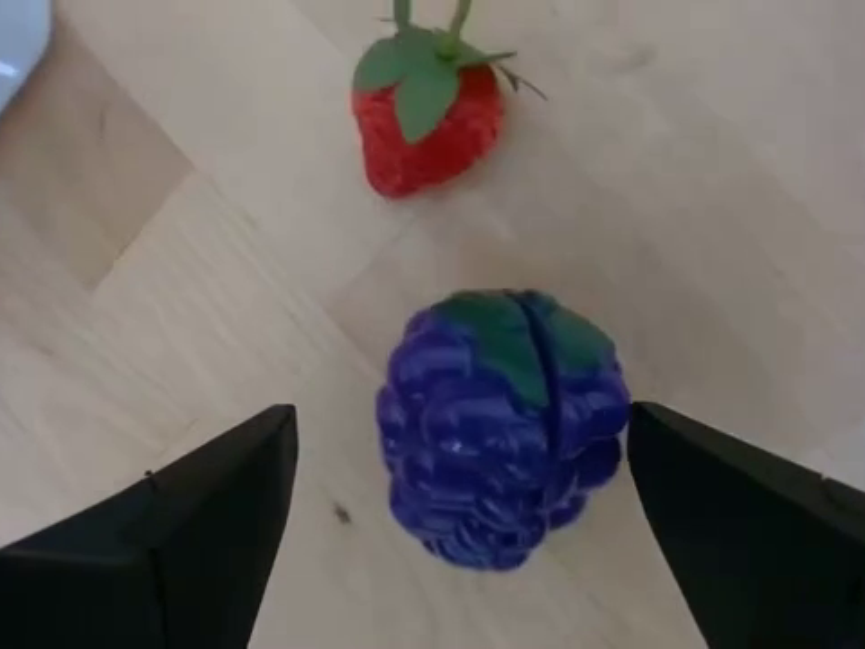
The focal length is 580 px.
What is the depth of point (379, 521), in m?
0.16
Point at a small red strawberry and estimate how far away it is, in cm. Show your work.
Pixel: (427, 96)
Opposite edges: (352, 99), (501, 99)
Apparent span = 501 - 352 = 149 px
Real span ≈ 3.2 cm
Distance = focal length * real span / apparent span = 580 * 3.2 / 149 = 12.5 cm
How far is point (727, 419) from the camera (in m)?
0.14
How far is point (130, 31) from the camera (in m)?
0.15
